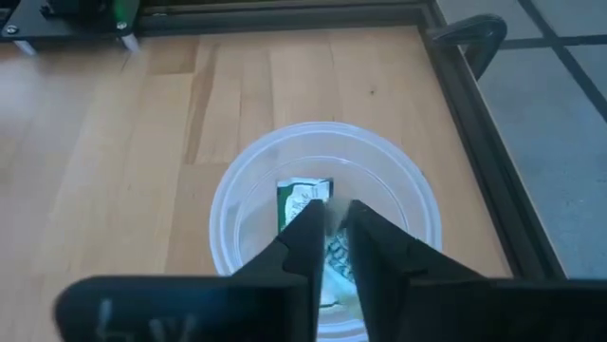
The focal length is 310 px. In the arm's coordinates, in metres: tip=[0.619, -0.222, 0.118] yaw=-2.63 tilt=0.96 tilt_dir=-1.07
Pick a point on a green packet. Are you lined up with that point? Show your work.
Green packet: pixel (298, 190)
Where the gripper would land if lowered straight down: (316, 294)
Gap right in the picture ≈ -0.012 m
Gap up in the picture ≈ 0.054 m
Picture right, in the arm's axes = (cos(yaw), sin(yaw)) = (cos(-2.63), sin(-2.63)) = (-0.872, -0.490)
Picture up, in the arm's axes = (-sin(yaw), cos(yaw)) = (0.490, -0.872)
Move = gap right * picture right + gap up * picture up = -0.012 * (-0.872, -0.490) + 0.054 * (0.490, -0.872) = (0.037, -0.041) m
Goal = tip + move = (0.619, -0.222) + (0.037, -0.041) = (0.656, -0.263) m
Distance to move = sqrt(0.037^2 + (-0.041)^2) = 0.055 m
Lined up (within 0.02 m)? 0.055 >= 0.02, so no
